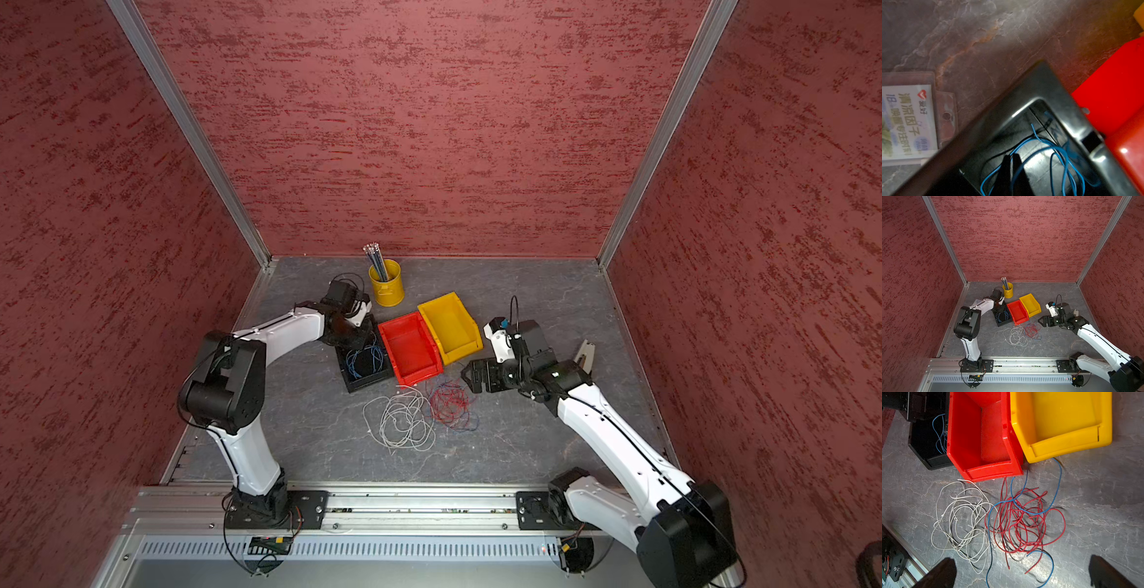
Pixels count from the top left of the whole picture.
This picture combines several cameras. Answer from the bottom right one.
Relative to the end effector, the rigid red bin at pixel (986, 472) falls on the left.
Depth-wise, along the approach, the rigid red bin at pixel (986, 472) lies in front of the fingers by eighteen centimetres.
